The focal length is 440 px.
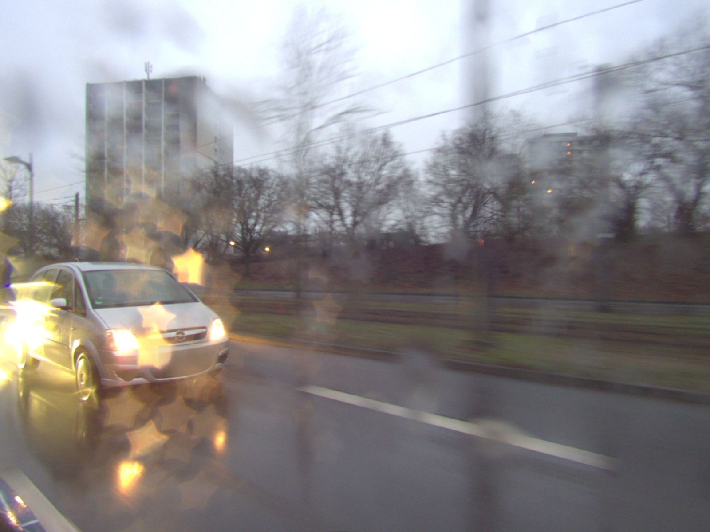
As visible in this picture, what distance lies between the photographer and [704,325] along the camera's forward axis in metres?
10.6

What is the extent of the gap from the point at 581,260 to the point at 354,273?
16.3 metres

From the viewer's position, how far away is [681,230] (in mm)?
27758

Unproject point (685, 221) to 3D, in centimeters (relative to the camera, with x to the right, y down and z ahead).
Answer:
(2027, -266, 2764)

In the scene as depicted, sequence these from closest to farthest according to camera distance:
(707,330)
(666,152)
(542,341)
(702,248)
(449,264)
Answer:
1. (542,341)
2. (707,330)
3. (666,152)
4. (702,248)
5. (449,264)

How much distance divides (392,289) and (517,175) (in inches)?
463

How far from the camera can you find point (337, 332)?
31.0ft

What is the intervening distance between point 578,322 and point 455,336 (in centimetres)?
409

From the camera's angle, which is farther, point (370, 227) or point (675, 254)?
point (370, 227)

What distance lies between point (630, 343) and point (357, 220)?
94.9 ft

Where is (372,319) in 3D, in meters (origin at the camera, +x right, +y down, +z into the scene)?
(0.44, 1.39, 11.81)

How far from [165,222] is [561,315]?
4556cm

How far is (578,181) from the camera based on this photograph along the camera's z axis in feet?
84.8

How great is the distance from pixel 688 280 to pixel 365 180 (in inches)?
873

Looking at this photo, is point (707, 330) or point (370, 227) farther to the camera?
point (370, 227)

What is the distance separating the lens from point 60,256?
72.0 meters

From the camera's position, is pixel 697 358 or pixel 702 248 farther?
pixel 702 248

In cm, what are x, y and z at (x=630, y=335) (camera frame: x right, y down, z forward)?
(528, 129, 864)

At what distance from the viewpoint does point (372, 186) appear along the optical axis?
1347 inches

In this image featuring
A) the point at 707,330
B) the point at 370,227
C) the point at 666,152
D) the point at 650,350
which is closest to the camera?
the point at 650,350

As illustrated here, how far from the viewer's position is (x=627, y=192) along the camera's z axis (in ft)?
110

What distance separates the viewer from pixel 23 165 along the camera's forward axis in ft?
61.4

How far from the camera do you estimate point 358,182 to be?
129 feet
